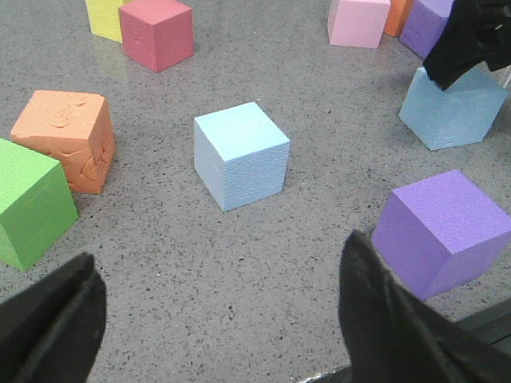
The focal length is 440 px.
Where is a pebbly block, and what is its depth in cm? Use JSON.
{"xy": [440, 234], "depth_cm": 28.3}
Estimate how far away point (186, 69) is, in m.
0.53
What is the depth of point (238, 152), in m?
0.34
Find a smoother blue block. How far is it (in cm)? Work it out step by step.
Location: (455, 116)
Edges: (410, 86), (490, 126)
Size in the image = sqrt((490 - 410)**2 + (126 - 86)**2) = 89 px
True size ~ 8.7 cm
Distance = focal length * true size / size in the image = 440 * 8.7 / 89 = 43.0 cm
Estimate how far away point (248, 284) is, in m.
0.32
